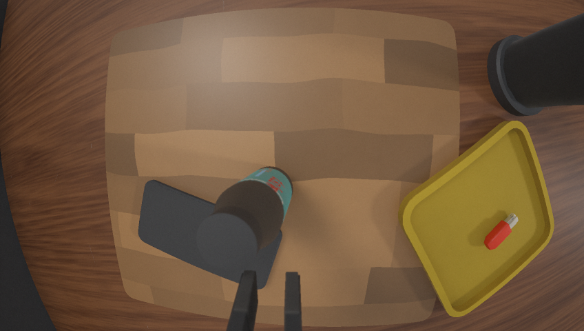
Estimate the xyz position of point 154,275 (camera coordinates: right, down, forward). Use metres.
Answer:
(-0.164, 0.131, 0.276)

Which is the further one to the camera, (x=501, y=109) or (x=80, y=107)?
(x=80, y=107)

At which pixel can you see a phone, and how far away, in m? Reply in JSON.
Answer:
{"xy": [180, 225], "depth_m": 0.256}

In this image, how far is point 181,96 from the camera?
25.0 cm

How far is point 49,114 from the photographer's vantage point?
26.8 cm

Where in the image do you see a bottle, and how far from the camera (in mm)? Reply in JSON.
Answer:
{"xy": [240, 222], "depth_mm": 117}

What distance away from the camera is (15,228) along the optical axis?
0.988 ft

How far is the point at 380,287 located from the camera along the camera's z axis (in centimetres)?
25.6

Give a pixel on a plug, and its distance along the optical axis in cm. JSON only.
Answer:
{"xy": [500, 232], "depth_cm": 22.3}

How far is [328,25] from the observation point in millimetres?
233

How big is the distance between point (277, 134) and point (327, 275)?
14.9 centimetres

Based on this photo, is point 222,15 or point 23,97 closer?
point 222,15

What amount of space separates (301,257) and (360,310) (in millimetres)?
94

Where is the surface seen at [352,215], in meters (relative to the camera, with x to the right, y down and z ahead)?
(0.058, 0.048, 0.250)

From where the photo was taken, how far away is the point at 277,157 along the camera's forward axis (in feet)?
0.819

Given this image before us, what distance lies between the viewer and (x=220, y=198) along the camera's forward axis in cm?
15.2

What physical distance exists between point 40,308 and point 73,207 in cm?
29.5

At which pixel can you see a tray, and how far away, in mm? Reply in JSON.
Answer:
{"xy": [476, 214], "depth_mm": 237}

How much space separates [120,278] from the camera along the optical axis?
28.3cm

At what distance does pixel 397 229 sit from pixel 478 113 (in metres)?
0.148

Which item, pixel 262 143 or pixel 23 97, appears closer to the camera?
pixel 262 143
